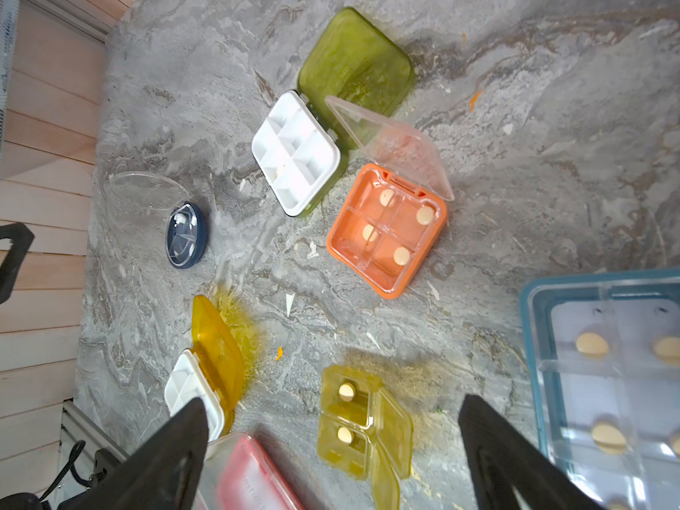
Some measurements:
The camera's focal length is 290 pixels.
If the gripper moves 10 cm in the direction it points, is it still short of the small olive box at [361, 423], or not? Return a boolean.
false
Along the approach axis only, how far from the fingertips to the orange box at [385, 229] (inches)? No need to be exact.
5
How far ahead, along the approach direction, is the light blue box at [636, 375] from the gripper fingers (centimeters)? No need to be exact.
3
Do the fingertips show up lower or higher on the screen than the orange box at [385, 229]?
lower
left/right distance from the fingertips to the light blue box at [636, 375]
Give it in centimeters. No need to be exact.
right 14
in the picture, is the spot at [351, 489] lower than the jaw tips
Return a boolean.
true
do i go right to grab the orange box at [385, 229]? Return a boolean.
true
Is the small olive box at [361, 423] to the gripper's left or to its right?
right
